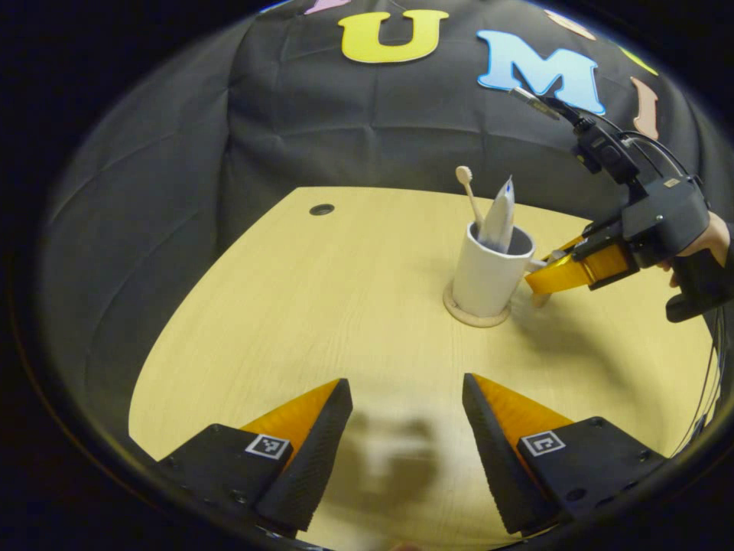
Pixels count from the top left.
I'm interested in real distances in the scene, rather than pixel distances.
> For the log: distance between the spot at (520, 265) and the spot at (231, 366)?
about 36.1 cm
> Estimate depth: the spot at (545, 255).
about 36.6 cm
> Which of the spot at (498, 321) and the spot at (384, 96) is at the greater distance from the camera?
the spot at (384, 96)
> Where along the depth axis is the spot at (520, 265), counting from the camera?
about 21.3 cm
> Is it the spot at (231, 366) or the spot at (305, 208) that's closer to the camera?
the spot at (231, 366)
